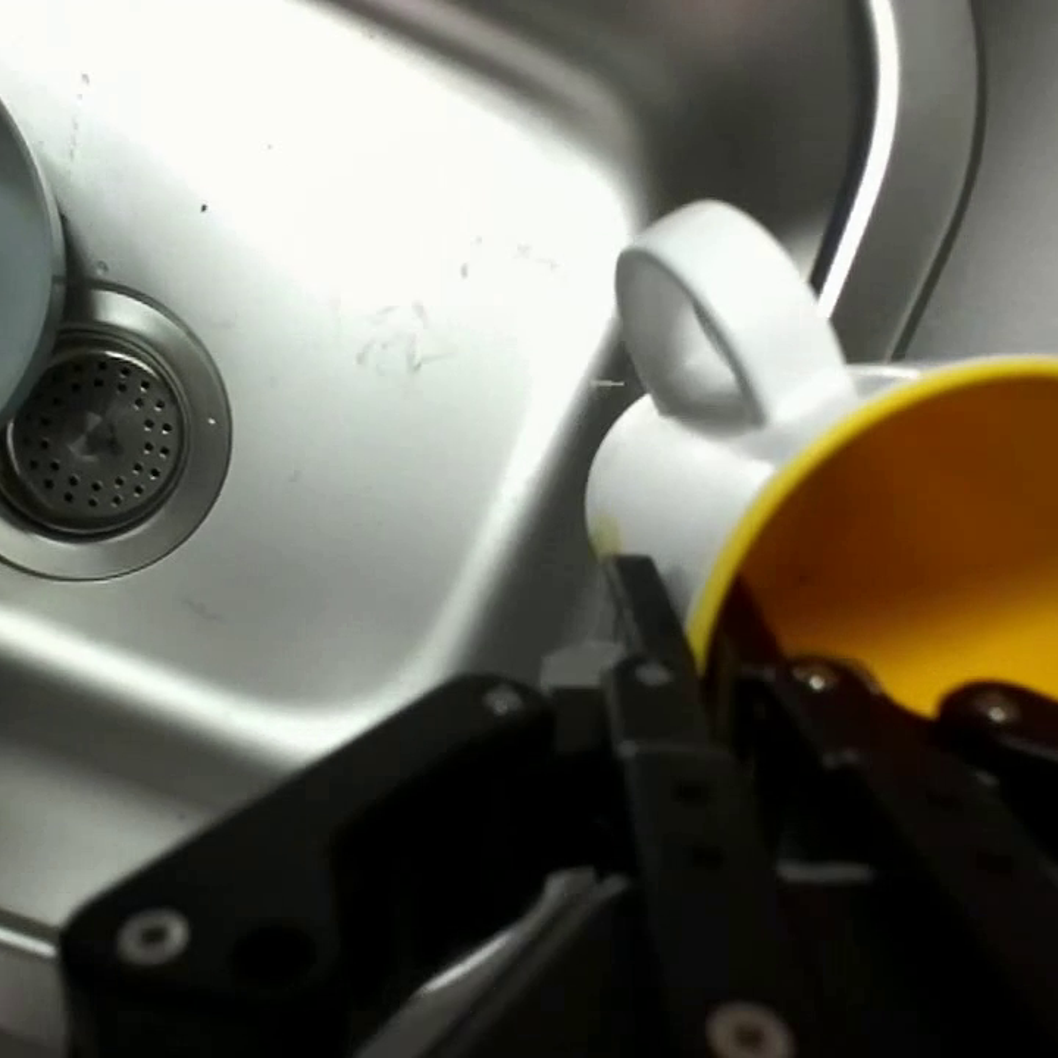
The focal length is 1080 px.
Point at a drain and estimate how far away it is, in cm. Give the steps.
Location: (84, 494)
Edges: (20, 567), (192, 334)
Size in pixels = √((192 − 20)² + (567 − 334)²) = 290 px
Actual size ≈ 11.7 cm
Depth = focal length × actual size ÷ size in pixels = 1080 × 11.7 ÷ 290 = 43.6 cm
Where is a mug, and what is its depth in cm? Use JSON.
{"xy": [979, 519], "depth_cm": 18.4}
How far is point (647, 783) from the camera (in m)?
0.099
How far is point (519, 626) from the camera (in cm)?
44.1
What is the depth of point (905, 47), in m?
0.297
